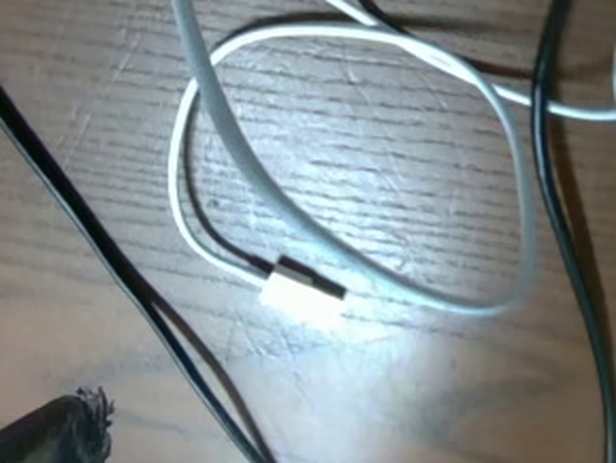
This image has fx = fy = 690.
Estimate depth: point [90, 289].
[A] 51.4 cm
[B] 25.6 cm
[C] 206.7 cm
[D] 103.1 cm

B

How far is point [13, 208] from me, looking through this camera?
[A] 24.5 cm
[B] 53.6 cm

A

please estimate depth for point [35, 201]
[A] 24.2 cm
[B] 48.4 cm

A

Where along the depth axis is point [606, 402], counting from the camera?
[A] 11.8 cm
[B] 23.2 cm

B

please estimate depth for point [401, 135]
[A] 20.0 cm
[B] 5.1 cm
[C] 12.7 cm
[D] 8.0 cm

A

At what distance from the camera does point [231, 163] appear?
[A] 21.8 cm
[B] 35.0 cm
[C] 13.6 cm

A

